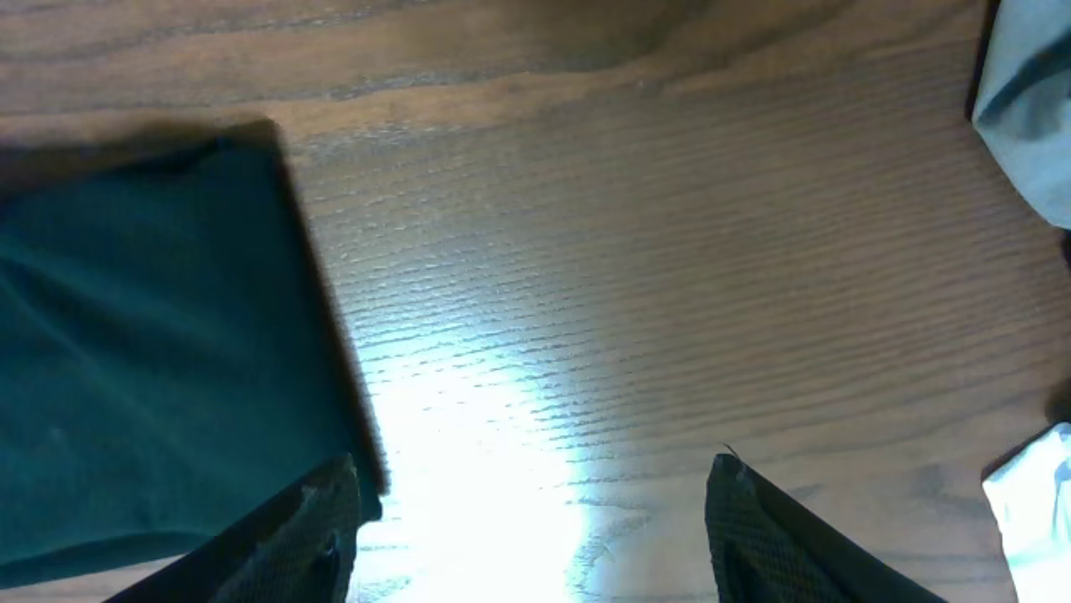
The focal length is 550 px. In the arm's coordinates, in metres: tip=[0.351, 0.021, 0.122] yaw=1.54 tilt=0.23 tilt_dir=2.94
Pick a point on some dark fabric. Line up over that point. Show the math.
Dark fabric: pixel (176, 394)
Where the gripper would land: (518, 319)
Offset right in the image: about -0.145 m
Offset up in the image: about -0.032 m
Image right, in the arm's axes = (cos(yaw), sin(yaw)) = (cos(1.54), sin(1.54)) = (0.031, 1.000)
Image up, in the arm's axes = (-sin(yaw), cos(yaw)) = (-1.000, 0.031)
Move = offset right * image right + offset up * image up = -0.145 * (0.031, 1.000) + (-0.032) * (-1.000, 0.031) = (0.028, -0.146) m
Target = tip + move = (0.351, 0.021) + (0.028, -0.146) = (0.379, -0.125) m
Distance to move = sqrt(0.028^2 + (-0.146)^2) = 0.149 m
Already lined up (within 0.02 m)? 0.149 >= 0.02, so no
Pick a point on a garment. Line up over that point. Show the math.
Garment: pixel (1021, 116)
Where the gripper would land: (518, 319)
Offset right in the image: about 0.183 m
Offset up in the image: about 0.081 m
Image right, in the arm's axes = (cos(yaw), sin(yaw)) = (cos(1.54), sin(1.54)) = (0.031, 1.000)
Image up, in the arm's axes = (-sin(yaw), cos(yaw)) = (-1.000, 0.031)
Move = offset right * image right + offset up * image up = 0.183 * (0.031, 1.000) + 0.081 * (-1.000, 0.031) = (-0.075, 0.186) m
Target = tip + move = (0.351, 0.021) + (-0.075, 0.186) = (0.276, 0.207) m
Distance to move = sqrt((-0.075)^2 + 0.186^2) = 0.201 m
Already lined up (within 0.02 m)? 0.201 >= 0.02, so no
